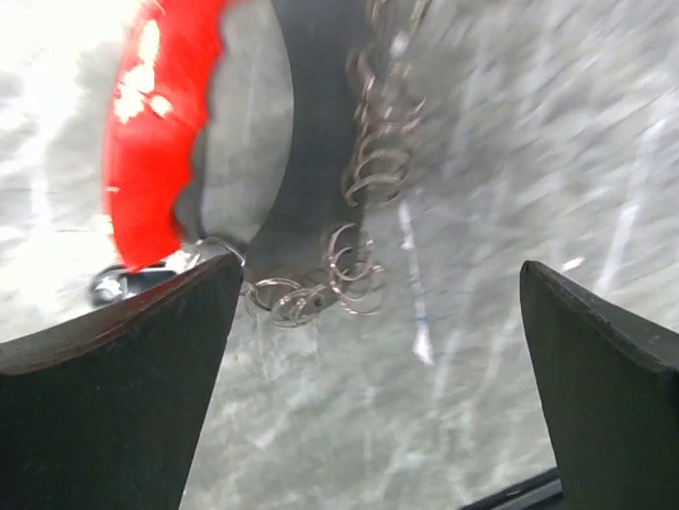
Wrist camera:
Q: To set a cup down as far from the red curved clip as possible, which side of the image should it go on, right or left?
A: Right.
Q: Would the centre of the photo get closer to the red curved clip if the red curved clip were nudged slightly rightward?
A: Yes.
